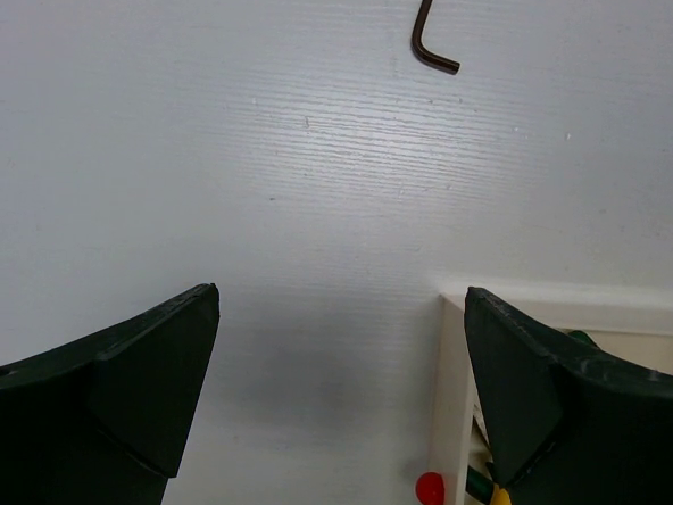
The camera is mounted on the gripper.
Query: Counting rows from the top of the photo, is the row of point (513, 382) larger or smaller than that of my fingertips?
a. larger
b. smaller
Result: a. larger
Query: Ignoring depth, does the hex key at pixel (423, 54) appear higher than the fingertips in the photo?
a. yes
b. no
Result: a. yes
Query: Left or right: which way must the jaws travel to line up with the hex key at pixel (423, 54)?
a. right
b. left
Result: a. right
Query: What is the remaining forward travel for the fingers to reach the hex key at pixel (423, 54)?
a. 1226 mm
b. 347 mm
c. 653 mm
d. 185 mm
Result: d. 185 mm
